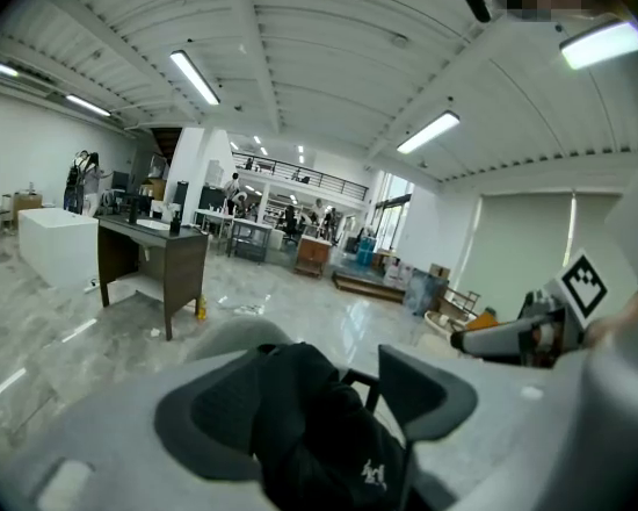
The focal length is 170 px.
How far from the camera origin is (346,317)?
2150 millimetres

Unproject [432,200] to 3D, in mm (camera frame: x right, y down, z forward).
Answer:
(2789, -1382, 3845)

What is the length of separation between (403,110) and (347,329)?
2883 millimetres

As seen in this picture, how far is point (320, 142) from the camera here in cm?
326.0

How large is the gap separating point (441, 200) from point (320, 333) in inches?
156.18

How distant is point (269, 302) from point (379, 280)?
277.6cm

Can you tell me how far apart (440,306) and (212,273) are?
157.14 inches

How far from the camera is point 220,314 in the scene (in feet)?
4.789

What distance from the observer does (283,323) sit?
1.657 metres

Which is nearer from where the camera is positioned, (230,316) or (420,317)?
(230,316)

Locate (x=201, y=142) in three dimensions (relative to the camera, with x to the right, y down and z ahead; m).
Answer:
(-2.478, -2.436, 2.961)

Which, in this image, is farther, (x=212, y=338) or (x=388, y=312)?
(x=388, y=312)

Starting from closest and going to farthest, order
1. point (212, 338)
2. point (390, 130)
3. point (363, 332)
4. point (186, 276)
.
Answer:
point (212, 338) → point (186, 276) → point (363, 332) → point (390, 130)

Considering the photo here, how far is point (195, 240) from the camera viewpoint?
109.0 cm

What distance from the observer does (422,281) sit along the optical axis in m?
2.950

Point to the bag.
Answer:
[313,393]

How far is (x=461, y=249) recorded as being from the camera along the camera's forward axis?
2.872 m

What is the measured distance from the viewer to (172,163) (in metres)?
3.065
